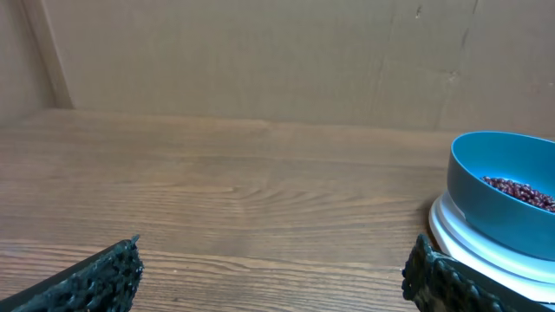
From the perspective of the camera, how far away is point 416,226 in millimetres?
351

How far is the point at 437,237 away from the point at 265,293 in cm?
20.5

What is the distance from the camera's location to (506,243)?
0.859ft

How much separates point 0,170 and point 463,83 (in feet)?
2.702

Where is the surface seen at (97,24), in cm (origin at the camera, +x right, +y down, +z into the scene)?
(-35.8, -26.1, 55.0)

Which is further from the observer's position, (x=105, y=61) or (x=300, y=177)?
(x=105, y=61)

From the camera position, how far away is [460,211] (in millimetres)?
305

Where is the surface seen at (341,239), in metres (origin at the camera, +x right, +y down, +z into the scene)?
(0.072, 0.096, 0.327)

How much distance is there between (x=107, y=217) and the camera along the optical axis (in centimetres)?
34.0

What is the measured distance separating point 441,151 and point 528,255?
29.7cm

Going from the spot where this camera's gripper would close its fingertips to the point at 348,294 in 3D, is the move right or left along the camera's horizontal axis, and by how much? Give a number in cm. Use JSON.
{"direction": "right", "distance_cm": 6.7}

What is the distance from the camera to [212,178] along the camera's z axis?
42.2cm

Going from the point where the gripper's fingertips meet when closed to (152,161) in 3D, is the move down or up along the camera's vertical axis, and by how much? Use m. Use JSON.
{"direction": "up", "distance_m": 0.026}

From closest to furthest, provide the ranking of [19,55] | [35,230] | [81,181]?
[35,230]
[81,181]
[19,55]

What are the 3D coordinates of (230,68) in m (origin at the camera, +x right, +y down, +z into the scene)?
(-0.100, -0.181, 0.578)

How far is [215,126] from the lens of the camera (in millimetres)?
584

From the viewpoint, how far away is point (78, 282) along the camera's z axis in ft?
0.223

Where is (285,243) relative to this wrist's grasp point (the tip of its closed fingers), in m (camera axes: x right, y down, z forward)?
(0.009, 0.064, 0.225)

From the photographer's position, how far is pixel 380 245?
1.056 ft

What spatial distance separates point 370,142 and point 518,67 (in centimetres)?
32.6

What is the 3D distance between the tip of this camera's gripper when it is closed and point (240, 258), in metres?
0.219

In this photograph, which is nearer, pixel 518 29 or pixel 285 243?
pixel 285 243

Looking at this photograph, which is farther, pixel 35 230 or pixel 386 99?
pixel 386 99

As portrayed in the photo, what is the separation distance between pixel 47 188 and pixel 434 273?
0.475 meters

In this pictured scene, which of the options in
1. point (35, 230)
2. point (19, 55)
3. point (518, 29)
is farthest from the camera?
point (19, 55)

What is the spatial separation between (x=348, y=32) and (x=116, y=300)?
22.03 inches

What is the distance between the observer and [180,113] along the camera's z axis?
632 millimetres
